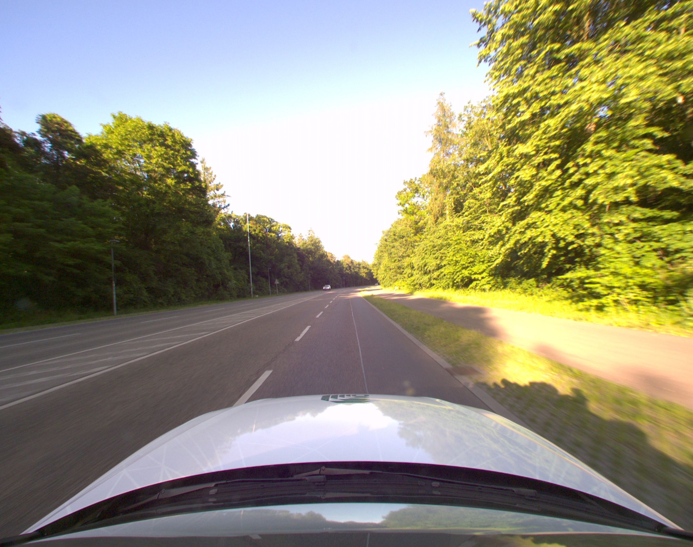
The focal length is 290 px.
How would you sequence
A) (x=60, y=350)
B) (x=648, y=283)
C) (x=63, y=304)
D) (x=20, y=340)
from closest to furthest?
(x=60, y=350) < (x=648, y=283) < (x=20, y=340) < (x=63, y=304)

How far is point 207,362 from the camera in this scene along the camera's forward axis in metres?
6.09

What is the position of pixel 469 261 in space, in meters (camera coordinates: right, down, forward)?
(9.35, -0.88, 22.60)

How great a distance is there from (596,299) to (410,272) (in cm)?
3462

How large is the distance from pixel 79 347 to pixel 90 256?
48.8ft

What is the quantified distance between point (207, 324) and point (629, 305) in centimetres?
1543

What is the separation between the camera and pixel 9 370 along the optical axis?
5.72 metres

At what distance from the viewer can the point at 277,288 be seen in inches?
2511

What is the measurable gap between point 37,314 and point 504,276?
29.0 metres

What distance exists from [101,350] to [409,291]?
33458 mm

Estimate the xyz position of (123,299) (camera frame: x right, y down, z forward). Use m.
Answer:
(-17.19, 1.96, 22.21)

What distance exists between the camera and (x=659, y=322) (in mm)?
7737

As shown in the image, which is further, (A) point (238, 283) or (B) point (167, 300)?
(A) point (238, 283)

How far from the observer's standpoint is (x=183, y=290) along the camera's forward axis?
31.2 m

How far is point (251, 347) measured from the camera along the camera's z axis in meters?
7.48

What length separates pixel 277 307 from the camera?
2221cm

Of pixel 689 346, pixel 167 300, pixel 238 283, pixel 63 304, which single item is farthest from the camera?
pixel 238 283

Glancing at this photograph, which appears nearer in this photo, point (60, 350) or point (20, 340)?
point (60, 350)

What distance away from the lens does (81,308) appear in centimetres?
1988

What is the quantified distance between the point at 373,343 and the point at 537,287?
1475cm

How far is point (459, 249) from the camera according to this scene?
25.6 meters

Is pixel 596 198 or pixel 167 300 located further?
pixel 167 300

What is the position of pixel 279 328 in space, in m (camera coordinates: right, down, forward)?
(-2.48, 2.03, 10.77)
